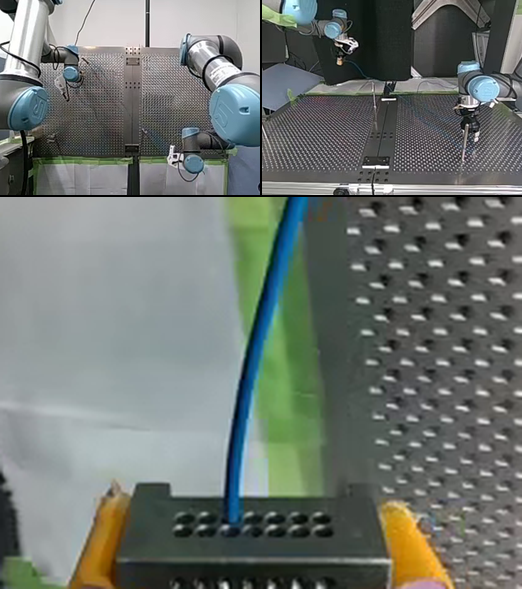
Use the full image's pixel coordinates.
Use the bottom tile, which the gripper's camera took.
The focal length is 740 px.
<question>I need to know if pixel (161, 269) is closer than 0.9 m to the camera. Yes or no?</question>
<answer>Yes.</answer>
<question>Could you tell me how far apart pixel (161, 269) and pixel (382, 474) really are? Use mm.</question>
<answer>192 mm.</answer>
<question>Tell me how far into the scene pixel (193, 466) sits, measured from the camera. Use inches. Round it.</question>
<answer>21 in.</answer>
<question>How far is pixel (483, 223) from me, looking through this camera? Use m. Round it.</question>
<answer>0.37 m.</answer>
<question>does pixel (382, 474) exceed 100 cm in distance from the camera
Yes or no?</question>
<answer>No.</answer>
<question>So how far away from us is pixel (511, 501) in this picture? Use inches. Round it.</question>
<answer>18 in.</answer>
